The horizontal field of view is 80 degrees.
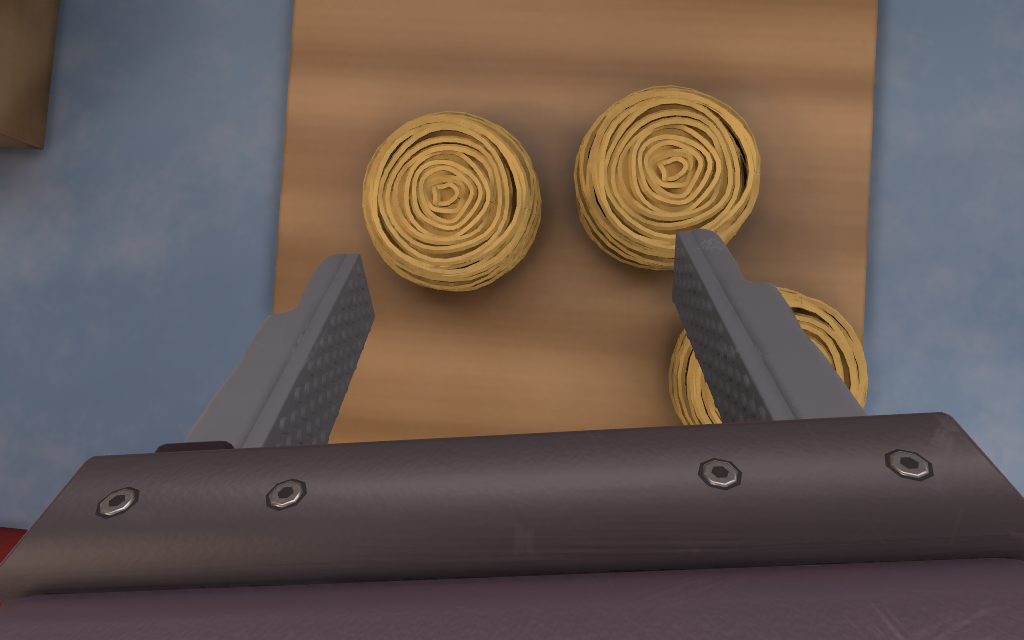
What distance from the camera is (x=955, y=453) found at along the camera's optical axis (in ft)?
0.228

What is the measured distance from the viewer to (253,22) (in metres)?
0.270

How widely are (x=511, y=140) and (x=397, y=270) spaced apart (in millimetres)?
63

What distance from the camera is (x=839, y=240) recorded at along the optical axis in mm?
244

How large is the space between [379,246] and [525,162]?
0.199 feet

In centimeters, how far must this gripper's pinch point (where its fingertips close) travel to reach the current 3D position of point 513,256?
6.5

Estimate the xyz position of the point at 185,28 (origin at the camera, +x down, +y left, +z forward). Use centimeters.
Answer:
(-12.9, 14.4, 27.2)

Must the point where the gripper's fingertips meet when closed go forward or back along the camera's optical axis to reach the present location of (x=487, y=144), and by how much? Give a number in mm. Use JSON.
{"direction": "forward", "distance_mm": 55}

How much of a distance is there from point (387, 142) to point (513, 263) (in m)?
0.063

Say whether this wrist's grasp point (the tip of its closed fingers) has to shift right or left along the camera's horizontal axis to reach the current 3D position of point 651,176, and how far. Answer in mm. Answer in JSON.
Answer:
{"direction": "right", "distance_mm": 47}

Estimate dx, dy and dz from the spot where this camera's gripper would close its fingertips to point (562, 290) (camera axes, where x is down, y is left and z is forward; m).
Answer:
(0.000, -0.019, 0.086)

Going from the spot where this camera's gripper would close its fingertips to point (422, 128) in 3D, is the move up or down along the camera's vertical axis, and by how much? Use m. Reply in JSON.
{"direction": "up", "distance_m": 0.056}

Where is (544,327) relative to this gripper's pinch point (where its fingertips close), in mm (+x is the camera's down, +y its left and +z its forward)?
(15, -11, 86)

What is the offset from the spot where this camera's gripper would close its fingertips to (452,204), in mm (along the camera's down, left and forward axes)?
(-29, 23, 56)

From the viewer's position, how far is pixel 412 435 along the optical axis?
251mm

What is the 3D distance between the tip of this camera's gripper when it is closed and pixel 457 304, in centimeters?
9.1

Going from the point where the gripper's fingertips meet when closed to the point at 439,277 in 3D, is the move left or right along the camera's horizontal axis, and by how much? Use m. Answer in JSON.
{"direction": "left", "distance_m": 0.028}

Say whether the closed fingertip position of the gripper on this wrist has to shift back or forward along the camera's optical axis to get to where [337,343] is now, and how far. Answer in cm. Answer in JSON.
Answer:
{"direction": "back", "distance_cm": 2.6}

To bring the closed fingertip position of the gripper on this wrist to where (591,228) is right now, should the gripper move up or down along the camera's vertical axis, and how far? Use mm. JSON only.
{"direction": "up", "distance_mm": 23}

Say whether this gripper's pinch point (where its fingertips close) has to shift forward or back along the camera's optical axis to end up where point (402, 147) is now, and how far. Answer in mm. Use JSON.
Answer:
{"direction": "forward", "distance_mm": 55}
